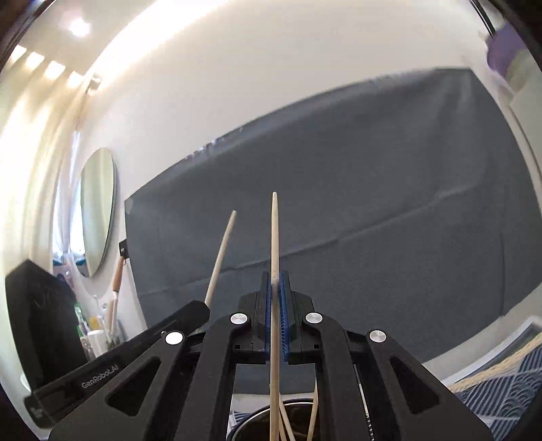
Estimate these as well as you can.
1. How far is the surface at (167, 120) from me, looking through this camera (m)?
0.533 m from the camera.
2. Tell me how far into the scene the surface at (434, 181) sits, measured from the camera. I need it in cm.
Roughly 29.3 cm from the viewpoint.
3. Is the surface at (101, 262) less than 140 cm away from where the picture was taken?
Yes
